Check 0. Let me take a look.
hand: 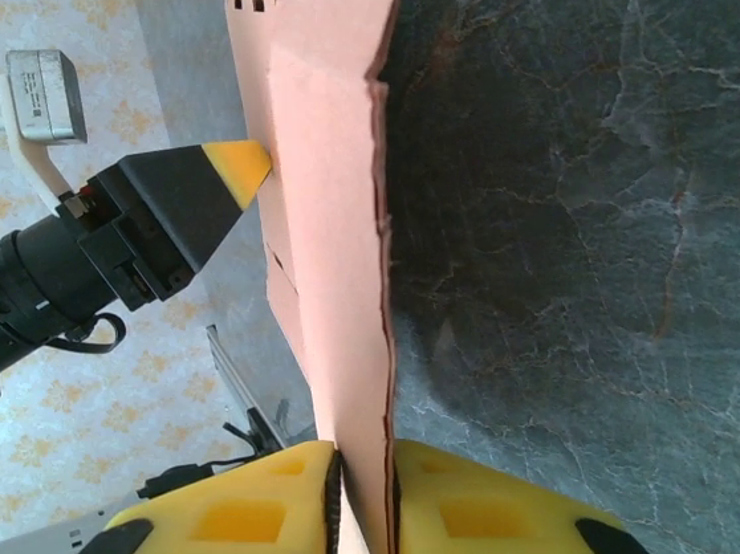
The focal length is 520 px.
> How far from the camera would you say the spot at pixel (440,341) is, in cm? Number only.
21.2
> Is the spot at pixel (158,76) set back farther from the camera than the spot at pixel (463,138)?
Yep
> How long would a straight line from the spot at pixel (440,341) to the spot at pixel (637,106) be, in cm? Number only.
12.2
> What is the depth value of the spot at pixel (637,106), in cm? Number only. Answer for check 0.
11.2
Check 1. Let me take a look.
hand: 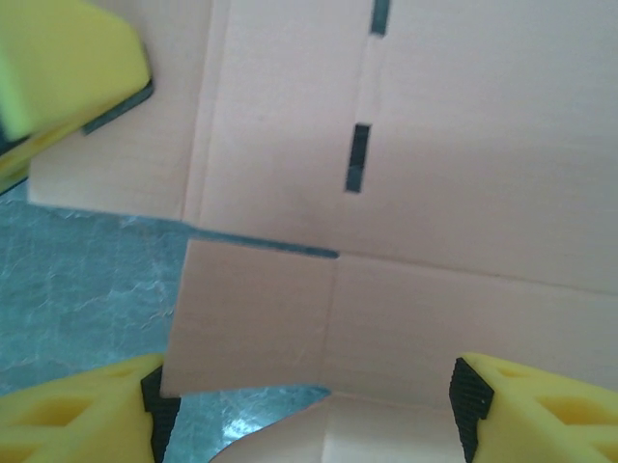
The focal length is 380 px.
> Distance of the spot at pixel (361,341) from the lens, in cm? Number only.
10.2
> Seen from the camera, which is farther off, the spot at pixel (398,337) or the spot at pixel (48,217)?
spot at pixel (48,217)
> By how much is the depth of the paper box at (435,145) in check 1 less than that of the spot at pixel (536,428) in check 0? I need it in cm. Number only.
7.0
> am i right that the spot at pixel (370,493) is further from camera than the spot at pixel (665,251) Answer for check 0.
Nope
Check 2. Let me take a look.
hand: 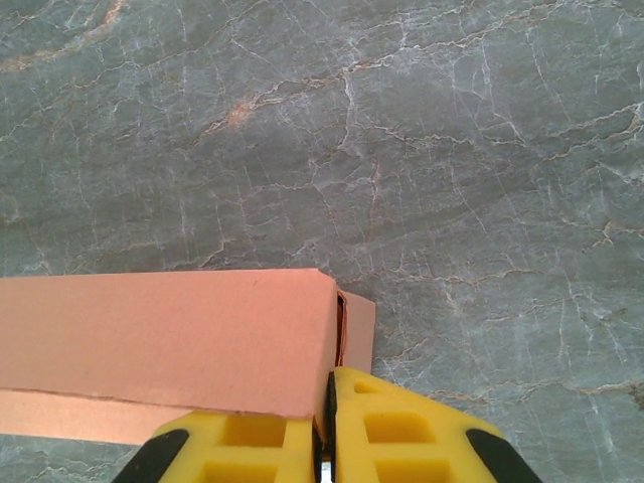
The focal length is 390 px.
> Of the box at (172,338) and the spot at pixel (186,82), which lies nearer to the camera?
box at (172,338)
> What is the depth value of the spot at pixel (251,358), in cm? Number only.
7.8
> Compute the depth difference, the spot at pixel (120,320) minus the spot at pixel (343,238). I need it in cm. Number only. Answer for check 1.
8.2
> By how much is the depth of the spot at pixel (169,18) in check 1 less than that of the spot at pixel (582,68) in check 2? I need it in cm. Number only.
8.4
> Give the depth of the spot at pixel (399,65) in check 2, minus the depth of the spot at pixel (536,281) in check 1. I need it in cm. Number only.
9.9
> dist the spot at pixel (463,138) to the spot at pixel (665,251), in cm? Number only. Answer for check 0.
7.1
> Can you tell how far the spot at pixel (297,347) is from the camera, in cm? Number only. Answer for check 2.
7.8
